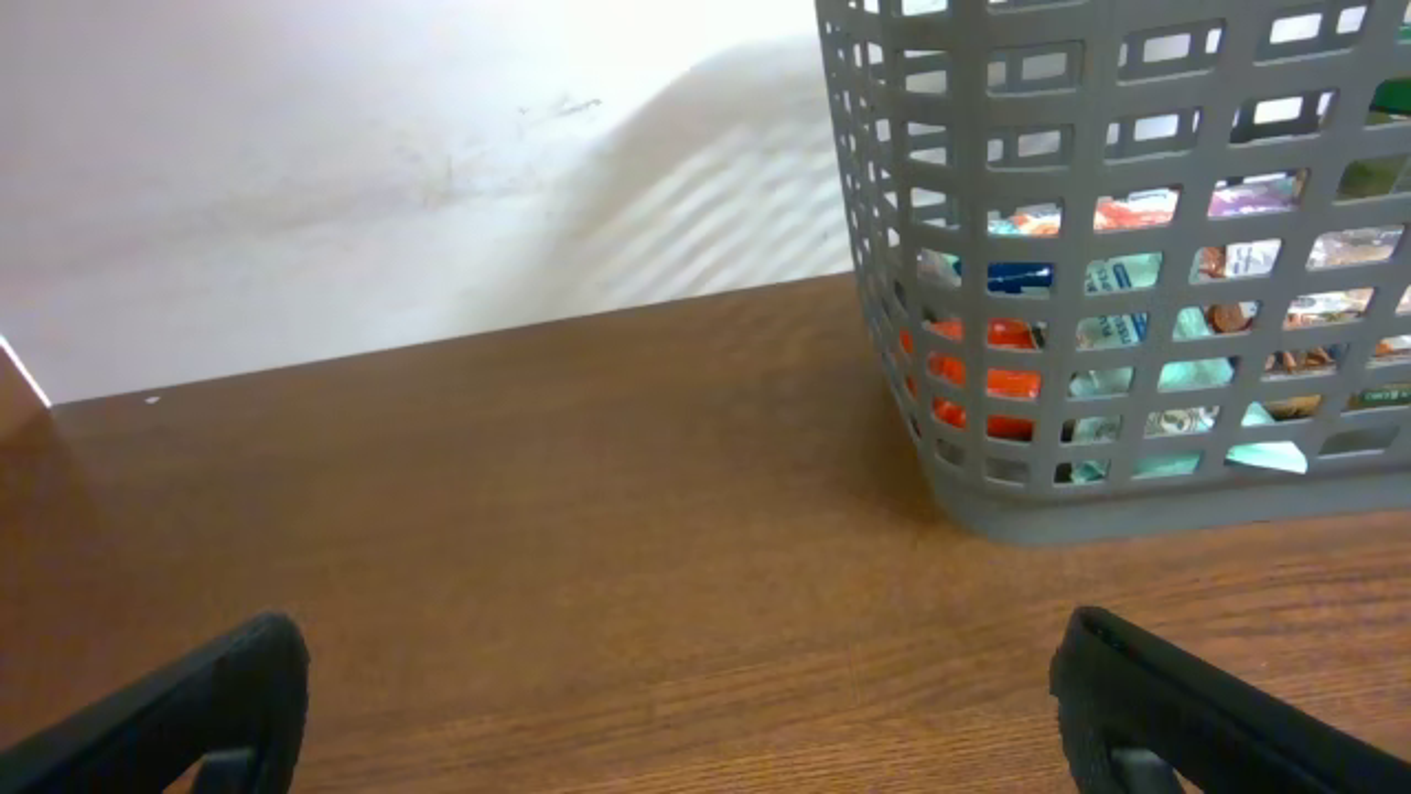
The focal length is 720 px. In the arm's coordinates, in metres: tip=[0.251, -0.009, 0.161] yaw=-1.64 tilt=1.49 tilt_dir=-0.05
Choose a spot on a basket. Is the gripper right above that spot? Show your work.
Basket: at (1090, 219)
Going straight down, the gripper lands: below the image
Gap right in the image ≈ 0.125 m
Gap up in the image ≈ 0.168 m
Image right, in the arm's axes = (cos(yaw), sin(yaw)) = (cos(-1.64), sin(-1.64)) = (-0.069, -0.998)
Image up, in the arm's axes = (-sin(yaw), cos(yaw)) = (0.998, -0.069)
Move = gap right × image right + gap up × image up = 0.125 × (-0.069, -0.998) + 0.168 × (0.998, -0.069) = (0.159, -0.136) m
New position = tip + move = (0.251, -0.009) + (0.159, -0.136) = (0.410, -0.145) m
Length of the move = √(0.159² + (-0.136)²) = 0.209 m
Lined up (within 0.02 m)? 0.209 ≥ 0.02, so no
